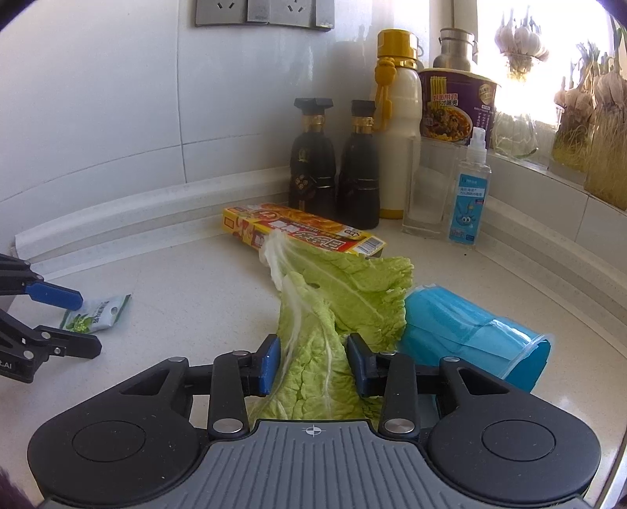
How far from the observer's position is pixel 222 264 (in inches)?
11.00

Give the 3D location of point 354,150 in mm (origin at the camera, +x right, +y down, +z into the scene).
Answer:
(43, -139, 319)

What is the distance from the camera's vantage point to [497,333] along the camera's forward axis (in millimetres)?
115

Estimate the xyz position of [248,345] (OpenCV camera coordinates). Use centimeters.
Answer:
(-4.7, 5.1, 19.1)

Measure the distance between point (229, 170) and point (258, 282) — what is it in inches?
6.68

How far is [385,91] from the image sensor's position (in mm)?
293

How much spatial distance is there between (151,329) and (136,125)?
0.229 meters

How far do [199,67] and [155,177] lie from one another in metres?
0.140

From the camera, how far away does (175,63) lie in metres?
0.238

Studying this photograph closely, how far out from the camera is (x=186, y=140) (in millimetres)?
293

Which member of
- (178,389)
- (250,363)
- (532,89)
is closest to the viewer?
(178,389)

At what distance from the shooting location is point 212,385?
7.5 cm

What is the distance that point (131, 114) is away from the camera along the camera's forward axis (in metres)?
0.244

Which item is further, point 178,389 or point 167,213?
point 167,213

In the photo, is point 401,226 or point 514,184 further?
point 401,226

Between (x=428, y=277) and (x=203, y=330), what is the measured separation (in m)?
0.207

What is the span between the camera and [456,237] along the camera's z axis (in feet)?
1.057

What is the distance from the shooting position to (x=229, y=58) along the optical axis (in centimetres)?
26.3

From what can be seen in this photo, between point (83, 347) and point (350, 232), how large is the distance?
25.9cm

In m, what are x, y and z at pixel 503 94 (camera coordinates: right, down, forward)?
(0.259, -0.244, 0.289)

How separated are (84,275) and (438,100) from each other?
0.509 m

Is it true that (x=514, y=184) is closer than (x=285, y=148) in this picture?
Yes

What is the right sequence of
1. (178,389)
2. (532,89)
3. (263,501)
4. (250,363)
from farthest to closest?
(532,89)
(250,363)
(178,389)
(263,501)
